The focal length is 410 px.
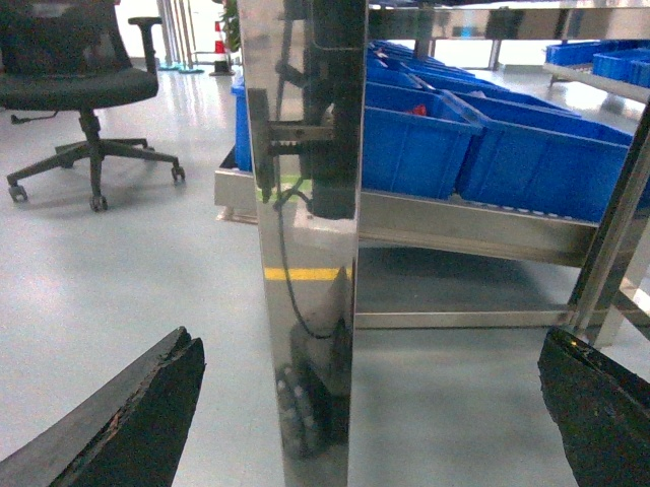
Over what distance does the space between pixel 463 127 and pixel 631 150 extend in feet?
0.972

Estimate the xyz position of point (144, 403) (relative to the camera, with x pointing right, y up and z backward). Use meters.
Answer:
(-0.034, -0.028, -0.074)

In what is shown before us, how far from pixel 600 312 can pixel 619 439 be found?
2.947 ft

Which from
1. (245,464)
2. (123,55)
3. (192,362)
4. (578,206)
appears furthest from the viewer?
(123,55)

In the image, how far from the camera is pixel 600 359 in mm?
83

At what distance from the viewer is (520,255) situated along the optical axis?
2.873 ft

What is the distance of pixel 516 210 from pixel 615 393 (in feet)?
2.817

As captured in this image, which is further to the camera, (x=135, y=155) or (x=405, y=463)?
(x=135, y=155)

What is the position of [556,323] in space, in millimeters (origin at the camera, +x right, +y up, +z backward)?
(509, -163, -922)

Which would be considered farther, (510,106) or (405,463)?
(510,106)

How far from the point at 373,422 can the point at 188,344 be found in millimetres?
716

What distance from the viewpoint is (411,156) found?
2.648 feet

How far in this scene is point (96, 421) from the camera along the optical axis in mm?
68

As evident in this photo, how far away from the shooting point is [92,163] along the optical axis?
1.562 meters

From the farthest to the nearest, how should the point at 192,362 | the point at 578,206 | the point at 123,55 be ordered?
the point at 123,55 > the point at 578,206 > the point at 192,362

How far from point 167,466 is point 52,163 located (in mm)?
1891

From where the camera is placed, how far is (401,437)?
2.349ft

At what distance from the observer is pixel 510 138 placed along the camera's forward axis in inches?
31.34

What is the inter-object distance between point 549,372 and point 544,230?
0.849 m

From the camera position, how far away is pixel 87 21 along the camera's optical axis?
5.256 ft

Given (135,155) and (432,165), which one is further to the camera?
(135,155)

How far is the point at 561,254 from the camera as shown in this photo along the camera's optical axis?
0.875 m

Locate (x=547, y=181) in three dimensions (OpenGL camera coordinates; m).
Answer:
(0.452, 0.149, -0.851)
